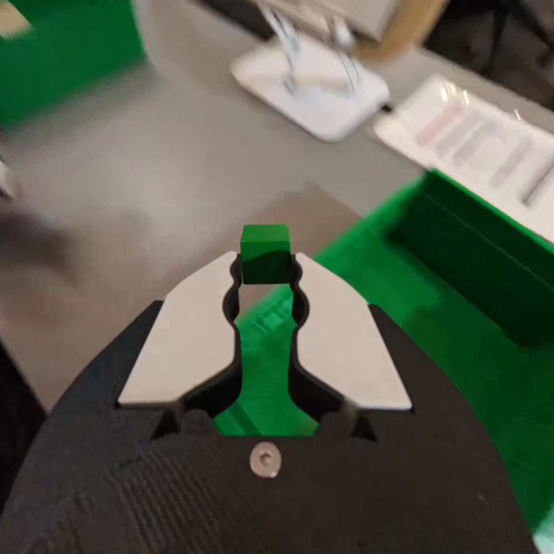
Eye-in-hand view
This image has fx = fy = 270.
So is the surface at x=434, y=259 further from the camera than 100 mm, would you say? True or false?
true
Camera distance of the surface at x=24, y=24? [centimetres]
41.5
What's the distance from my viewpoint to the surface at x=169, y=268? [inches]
12.6
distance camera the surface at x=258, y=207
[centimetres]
35.6
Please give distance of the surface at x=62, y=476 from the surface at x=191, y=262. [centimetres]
28.7
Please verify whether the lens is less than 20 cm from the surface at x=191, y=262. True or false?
false
